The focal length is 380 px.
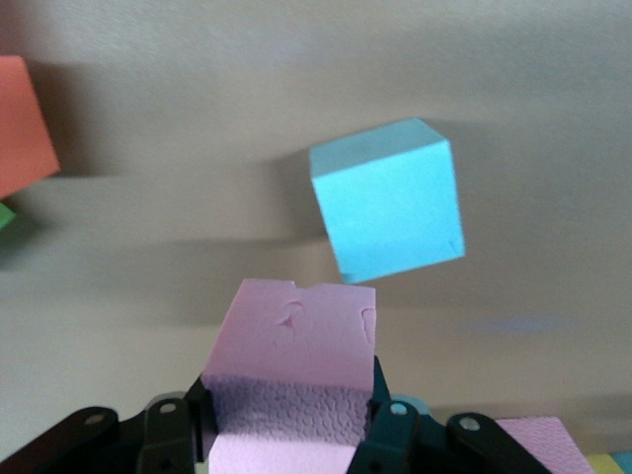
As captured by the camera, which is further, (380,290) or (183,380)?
(183,380)

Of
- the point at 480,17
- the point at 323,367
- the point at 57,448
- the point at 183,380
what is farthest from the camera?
the point at 183,380

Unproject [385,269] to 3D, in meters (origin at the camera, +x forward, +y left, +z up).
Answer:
(0.190, -0.033, -0.014)

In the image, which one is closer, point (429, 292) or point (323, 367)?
point (323, 367)

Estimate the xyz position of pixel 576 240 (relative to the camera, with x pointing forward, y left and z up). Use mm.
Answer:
(251, -170, 0)

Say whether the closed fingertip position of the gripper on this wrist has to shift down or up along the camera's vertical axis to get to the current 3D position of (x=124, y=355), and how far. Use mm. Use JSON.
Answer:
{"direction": "down", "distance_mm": 25}

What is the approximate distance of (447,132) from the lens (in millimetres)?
217

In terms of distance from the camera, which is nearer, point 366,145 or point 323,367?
point 323,367

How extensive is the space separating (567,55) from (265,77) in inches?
6.25

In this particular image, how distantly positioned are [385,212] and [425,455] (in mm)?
101

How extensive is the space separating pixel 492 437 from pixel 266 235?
6.87 inches

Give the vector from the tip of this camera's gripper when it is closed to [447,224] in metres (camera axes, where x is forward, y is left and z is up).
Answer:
(0.015, -0.071, 0.070)

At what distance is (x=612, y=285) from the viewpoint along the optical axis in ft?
0.881

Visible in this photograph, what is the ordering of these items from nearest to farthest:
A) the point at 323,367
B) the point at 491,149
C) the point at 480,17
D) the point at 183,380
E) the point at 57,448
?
the point at 57,448
the point at 323,367
the point at 480,17
the point at 491,149
the point at 183,380

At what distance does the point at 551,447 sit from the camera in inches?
11.91

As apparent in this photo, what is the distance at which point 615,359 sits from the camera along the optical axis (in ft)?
0.994

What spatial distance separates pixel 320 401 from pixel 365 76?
0.529ft

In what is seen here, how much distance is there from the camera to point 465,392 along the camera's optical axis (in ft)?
1.041

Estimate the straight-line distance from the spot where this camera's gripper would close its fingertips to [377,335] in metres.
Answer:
0.134

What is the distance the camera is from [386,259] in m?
0.187

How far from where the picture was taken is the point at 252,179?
227 mm

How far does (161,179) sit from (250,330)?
4.95 inches

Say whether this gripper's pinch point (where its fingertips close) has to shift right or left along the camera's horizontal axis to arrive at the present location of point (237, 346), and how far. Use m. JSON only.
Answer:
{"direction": "left", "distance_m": 0.019}

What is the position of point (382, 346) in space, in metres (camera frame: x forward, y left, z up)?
(0.292, -0.048, -0.080)

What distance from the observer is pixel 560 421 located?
33.6 cm

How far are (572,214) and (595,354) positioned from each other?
134 mm

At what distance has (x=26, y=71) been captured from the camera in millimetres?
197
